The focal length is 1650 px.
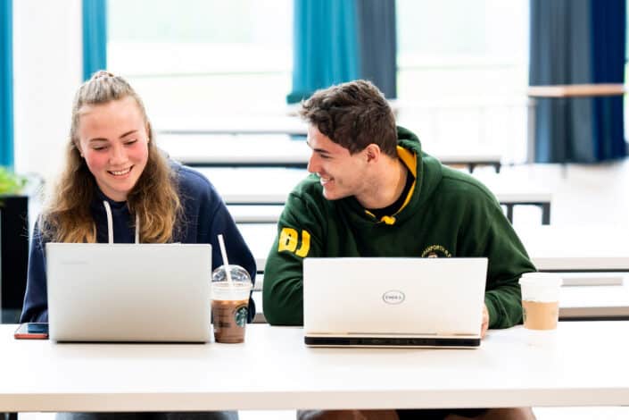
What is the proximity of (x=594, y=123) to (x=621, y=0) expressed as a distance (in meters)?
1.04

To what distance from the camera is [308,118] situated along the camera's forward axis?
11.6ft

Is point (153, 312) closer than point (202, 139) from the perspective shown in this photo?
Yes

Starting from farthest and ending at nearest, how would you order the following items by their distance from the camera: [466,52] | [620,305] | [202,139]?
[466,52] > [202,139] > [620,305]

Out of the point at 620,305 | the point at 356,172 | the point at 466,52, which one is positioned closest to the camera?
the point at 356,172

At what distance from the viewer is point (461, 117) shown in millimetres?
14163

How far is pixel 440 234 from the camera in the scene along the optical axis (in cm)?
365

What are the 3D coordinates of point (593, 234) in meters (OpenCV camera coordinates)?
(0.88, 0.08, 5.21)

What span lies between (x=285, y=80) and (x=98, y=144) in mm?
9900

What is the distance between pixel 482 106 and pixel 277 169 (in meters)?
5.54

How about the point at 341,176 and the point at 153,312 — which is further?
the point at 341,176

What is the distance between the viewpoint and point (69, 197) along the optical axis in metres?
3.68

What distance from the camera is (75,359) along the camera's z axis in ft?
9.54

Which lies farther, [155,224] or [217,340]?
[155,224]

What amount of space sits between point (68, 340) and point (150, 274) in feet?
0.81

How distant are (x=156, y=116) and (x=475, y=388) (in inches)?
392

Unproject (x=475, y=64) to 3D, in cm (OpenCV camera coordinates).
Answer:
(135, -121, 1386)

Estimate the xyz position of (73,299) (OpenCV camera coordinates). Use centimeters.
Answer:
(-43, 16, 299)

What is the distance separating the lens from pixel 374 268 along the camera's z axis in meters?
2.88

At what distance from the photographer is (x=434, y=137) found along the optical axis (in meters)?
13.9

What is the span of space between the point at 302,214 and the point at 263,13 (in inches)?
381

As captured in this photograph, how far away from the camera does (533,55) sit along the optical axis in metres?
13.5

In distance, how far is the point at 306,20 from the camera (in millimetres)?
12806
